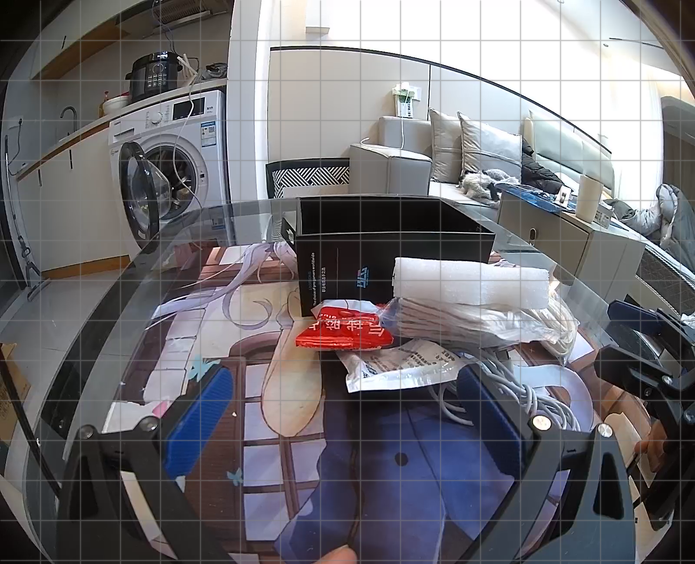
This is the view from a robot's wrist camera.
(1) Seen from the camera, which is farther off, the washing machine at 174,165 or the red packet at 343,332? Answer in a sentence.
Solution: Between the washing machine at 174,165 and the red packet at 343,332, the object deeper in the scene is the washing machine.
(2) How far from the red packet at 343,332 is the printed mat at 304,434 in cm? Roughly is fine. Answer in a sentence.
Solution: The Euclidean distance from the printed mat at 304,434 to the red packet at 343,332 measures 7 cm.
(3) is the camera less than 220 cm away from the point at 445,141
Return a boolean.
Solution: True
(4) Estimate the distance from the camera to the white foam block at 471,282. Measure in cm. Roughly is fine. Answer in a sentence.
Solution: The distance between the lens and the white foam block at 471,282 is 13 cm.
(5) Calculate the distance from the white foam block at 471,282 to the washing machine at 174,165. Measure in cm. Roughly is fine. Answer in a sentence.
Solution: distance from the white foam block at 471,282 to the washing machine at 174,165 is roughly 125 cm
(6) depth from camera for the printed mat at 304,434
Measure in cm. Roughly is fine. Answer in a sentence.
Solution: The printed mat at 304,434 sits 14 cm from the camera.
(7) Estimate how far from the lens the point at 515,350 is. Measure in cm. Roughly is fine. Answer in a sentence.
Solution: The camera sees the point at 515,350 at a depth of 19 cm.
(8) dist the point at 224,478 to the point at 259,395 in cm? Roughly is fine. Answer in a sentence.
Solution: A straight line from the point at 224,478 to the point at 259,395 would be 6 cm long.
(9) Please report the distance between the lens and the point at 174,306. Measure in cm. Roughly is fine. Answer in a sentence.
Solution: In this image, the depth of the point at 174,306 is roughly 23 cm.
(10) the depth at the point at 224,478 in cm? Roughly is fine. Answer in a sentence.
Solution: The distance between the lens and the point at 224,478 is 11 cm.
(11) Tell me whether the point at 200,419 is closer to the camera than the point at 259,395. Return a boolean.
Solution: True
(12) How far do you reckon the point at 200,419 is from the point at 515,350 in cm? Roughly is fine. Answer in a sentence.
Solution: Measured point to point, the point at 200,419 and the point at 515,350 are 23 cm apart.
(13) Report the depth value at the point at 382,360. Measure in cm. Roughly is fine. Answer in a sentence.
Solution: Along the camera's viewing axis, the point at 382,360 is 16 cm out.
